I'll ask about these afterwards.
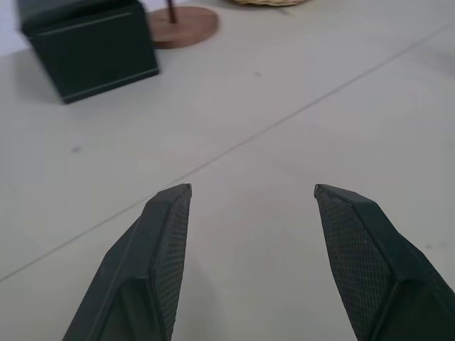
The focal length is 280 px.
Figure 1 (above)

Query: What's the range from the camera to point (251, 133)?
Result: 26.9 cm
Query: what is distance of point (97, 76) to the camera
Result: 32.5 cm
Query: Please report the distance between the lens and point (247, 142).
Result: 26.0 cm
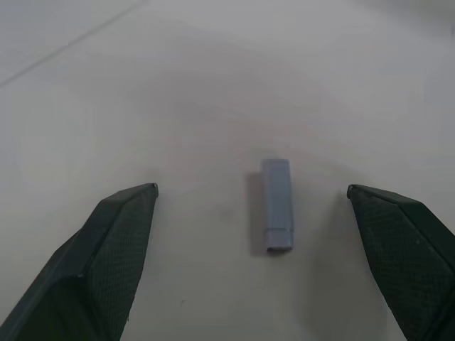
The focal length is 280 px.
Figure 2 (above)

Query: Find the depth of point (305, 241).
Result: 9.7 cm
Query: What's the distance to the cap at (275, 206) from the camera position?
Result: 9.8 cm
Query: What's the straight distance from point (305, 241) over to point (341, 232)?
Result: 1.4 cm
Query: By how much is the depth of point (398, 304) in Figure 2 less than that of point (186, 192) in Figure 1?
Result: 2.1 cm
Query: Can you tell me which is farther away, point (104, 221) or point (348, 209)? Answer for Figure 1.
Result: point (104, 221)
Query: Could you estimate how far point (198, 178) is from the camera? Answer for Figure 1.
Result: 22.9 cm
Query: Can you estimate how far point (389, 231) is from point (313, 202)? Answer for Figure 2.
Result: 3.2 cm
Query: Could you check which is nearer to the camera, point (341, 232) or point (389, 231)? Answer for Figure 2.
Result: point (389, 231)
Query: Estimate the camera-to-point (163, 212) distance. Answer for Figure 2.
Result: 10.3 cm
